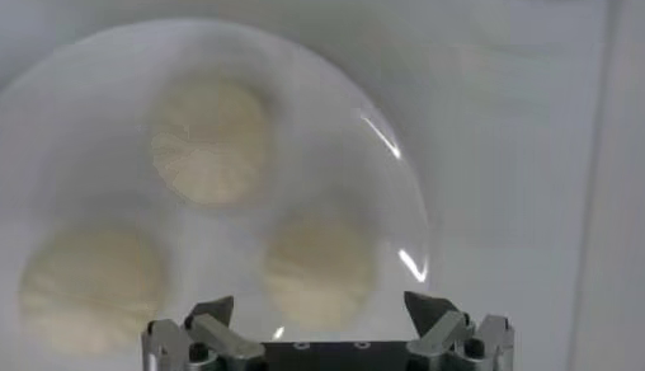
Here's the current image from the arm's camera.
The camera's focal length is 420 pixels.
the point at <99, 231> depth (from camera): 26 centimeters
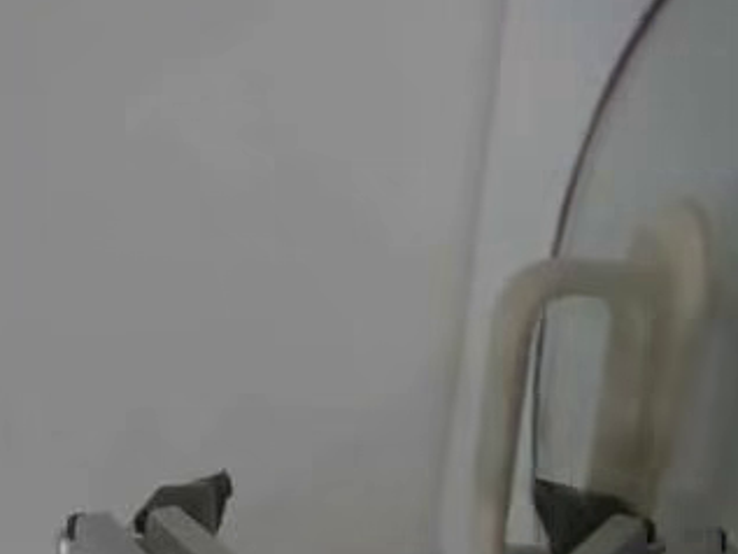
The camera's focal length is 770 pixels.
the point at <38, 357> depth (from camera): 48 centimeters
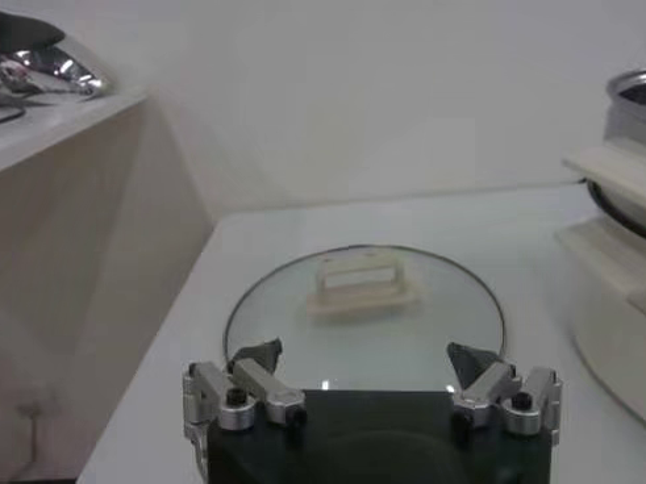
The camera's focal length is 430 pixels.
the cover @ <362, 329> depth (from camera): 43 centimeters
